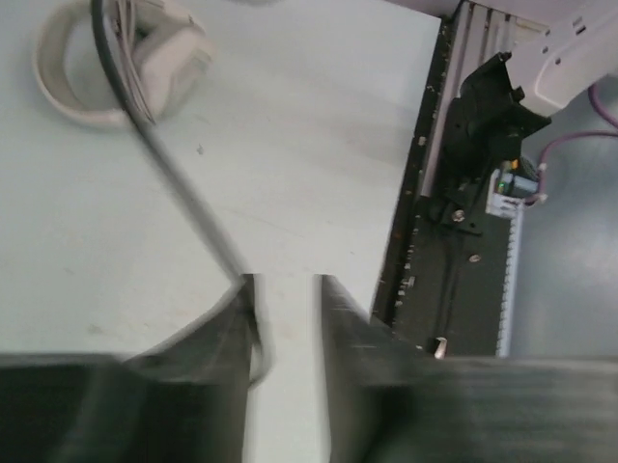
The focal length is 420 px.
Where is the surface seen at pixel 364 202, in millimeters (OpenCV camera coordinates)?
(68, -36, 512)

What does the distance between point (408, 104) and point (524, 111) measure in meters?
0.202

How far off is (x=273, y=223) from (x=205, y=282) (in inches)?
4.07

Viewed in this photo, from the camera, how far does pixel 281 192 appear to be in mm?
501

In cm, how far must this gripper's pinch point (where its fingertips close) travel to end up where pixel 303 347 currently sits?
30.3

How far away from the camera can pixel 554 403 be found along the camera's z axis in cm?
4.5

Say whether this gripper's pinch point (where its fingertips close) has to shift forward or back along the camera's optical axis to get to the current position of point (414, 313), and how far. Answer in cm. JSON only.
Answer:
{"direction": "back", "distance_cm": 4.4}

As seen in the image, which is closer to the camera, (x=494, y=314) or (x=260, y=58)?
(x=494, y=314)

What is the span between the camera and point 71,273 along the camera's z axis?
16.94 inches

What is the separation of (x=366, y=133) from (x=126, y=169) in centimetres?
30.6

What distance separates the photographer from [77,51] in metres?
0.527

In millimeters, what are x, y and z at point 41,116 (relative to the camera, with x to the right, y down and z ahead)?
(-331, -143, 498)

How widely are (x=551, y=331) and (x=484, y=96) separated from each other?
0.273 metres

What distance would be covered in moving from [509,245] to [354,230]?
189 millimetres

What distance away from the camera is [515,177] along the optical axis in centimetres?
54.0

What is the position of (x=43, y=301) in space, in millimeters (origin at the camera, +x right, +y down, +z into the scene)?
(-273, 72, 415)

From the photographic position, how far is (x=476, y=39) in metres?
0.634

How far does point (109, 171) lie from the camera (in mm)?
481

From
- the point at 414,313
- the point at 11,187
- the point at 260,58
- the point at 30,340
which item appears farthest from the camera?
the point at 260,58

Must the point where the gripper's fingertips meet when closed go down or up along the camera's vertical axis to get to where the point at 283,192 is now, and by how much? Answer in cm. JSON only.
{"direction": "up", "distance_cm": 6.5}

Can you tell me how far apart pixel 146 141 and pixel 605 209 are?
59.7 centimetres

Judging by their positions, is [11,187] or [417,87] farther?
[417,87]

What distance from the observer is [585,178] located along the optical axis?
56.8 centimetres

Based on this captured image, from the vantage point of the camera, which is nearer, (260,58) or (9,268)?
(9,268)

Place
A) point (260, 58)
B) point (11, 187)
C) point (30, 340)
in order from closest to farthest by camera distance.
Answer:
point (30, 340), point (11, 187), point (260, 58)

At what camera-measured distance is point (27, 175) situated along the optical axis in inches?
18.35

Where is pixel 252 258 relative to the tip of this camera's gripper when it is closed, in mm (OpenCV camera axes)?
(-56, 12, 315)
